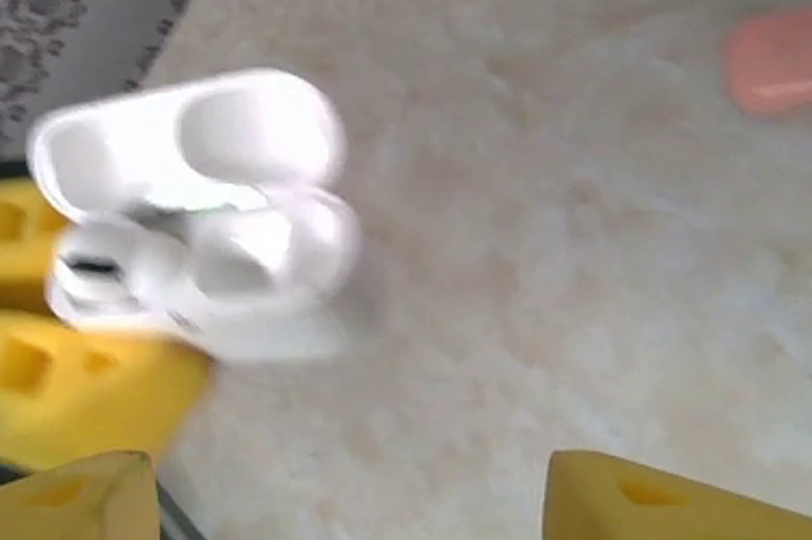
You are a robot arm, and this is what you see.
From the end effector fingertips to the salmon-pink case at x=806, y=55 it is 33.1 cm.
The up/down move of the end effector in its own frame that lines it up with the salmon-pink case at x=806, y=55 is 3.7 cm down.
